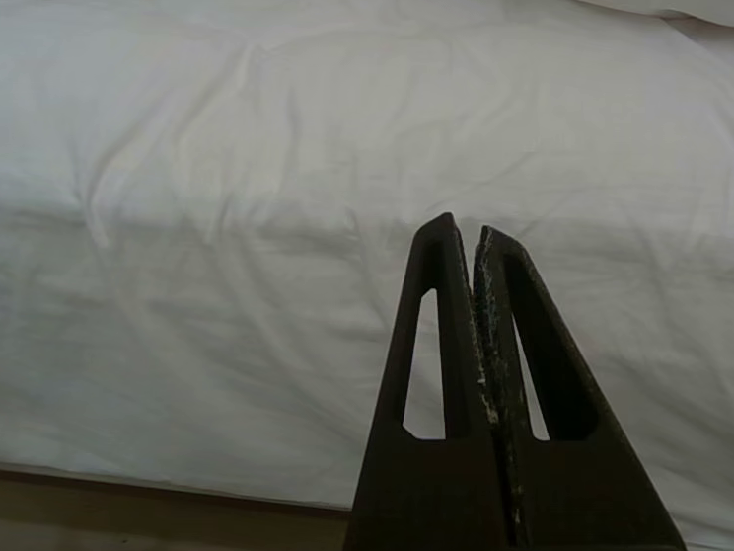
<question>does the camera sit more than 77 cm from the bed at 286,332
A. Yes
B. No</question>
<answer>B. No</answer>
<question>Let me know the depth of the surface at 729,145.
A. 50 cm
B. 83 cm
C. 30 cm
D. 18 cm</question>
<answer>C. 30 cm</answer>
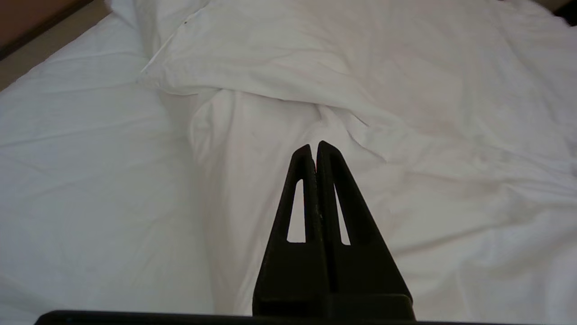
<question>does the camera sit more than 31 cm from the thin sheet at 81,180
A. No
B. Yes</question>
<answer>B. Yes</answer>
<question>Let me know the depth of the surface at 439,96.
A. 76 cm
B. 37 cm</question>
<answer>A. 76 cm</answer>
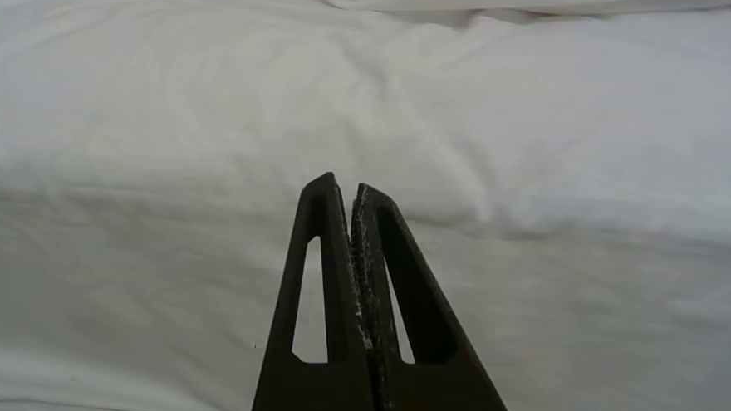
<question>does the camera sit more than 20 cm from the surface at 607,362
A. Yes
B. No</question>
<answer>A. Yes</answer>
<question>Let me know the depth of the surface at 565,359.
A. 23 cm
B. 36 cm
C. 14 cm
D. 56 cm</question>
<answer>B. 36 cm</answer>
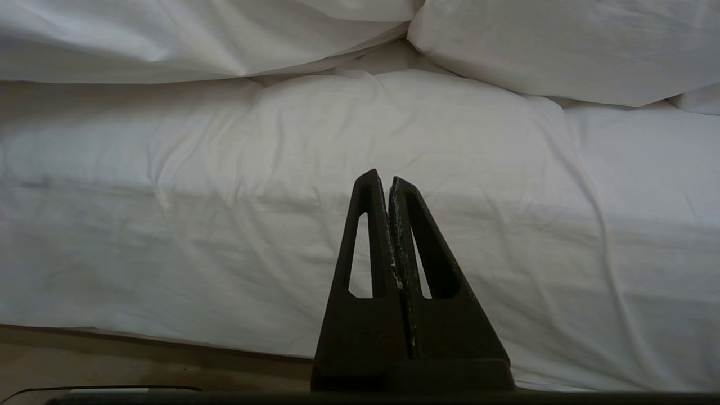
<question>does the camera sit more than 20 cm from the surface at 86,212
A. No
B. Yes</question>
<answer>B. Yes</answer>
<question>Let me know the depth of the bed at 225,253.
A. 33 cm
B. 72 cm</question>
<answer>A. 33 cm</answer>
